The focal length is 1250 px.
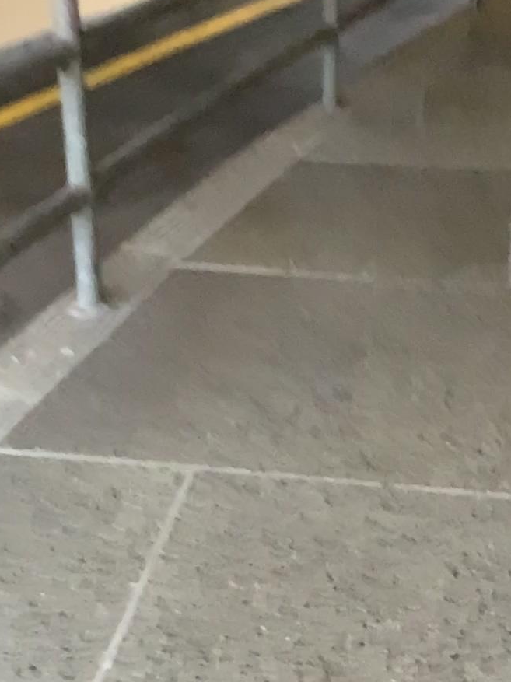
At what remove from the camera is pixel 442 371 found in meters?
1.98

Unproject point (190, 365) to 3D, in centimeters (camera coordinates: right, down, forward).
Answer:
(-10, 4, 201)

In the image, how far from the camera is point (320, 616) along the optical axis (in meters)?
1.47

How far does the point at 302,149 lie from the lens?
9.79 feet

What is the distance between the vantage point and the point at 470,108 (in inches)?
130

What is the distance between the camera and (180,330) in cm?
212

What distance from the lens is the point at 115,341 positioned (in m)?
2.09

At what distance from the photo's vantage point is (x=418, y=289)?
2.26m

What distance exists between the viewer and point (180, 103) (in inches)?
97.7

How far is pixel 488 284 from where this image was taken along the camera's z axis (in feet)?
7.46

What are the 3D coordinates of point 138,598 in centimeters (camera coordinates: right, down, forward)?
(-14, 30, 151)
